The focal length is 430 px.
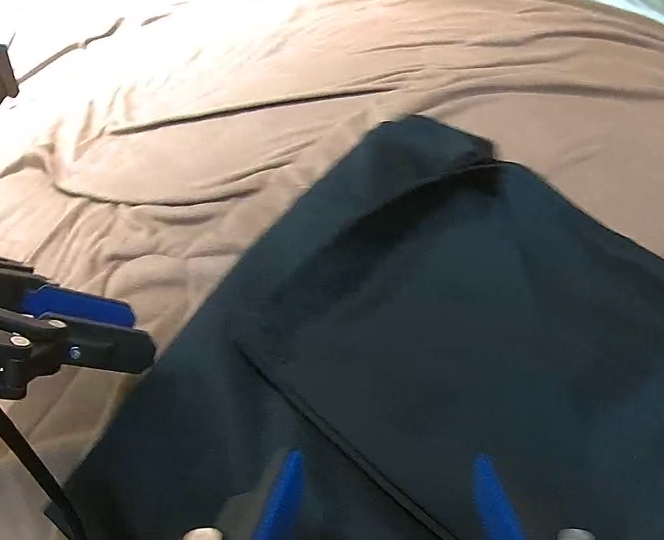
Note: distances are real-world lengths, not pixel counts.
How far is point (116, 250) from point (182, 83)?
24.5 centimetres

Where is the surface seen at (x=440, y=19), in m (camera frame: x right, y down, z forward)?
(0.116, -0.312, 0.459)

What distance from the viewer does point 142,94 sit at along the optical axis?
16.59 inches

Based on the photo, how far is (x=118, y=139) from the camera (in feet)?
1.205

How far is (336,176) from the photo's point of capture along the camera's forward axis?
0.266m

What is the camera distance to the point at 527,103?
1.177ft

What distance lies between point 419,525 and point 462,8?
56.4 centimetres

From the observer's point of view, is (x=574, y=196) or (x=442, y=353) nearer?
(x=442, y=353)

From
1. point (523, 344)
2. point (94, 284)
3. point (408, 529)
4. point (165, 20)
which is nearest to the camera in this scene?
point (408, 529)

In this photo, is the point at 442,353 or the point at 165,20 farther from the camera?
the point at 165,20

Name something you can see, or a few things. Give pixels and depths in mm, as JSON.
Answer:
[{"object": "garment", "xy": [463, 313], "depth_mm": 207}]

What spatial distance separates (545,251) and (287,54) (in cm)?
35.7

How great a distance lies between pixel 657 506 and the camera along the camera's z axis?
0.140 m

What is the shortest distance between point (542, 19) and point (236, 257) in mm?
494

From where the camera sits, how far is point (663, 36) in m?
0.447

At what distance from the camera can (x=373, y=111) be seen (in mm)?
360

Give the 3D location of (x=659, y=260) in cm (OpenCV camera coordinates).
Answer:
(20.6, -1.6, 22.2)

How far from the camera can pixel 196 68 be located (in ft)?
1.461
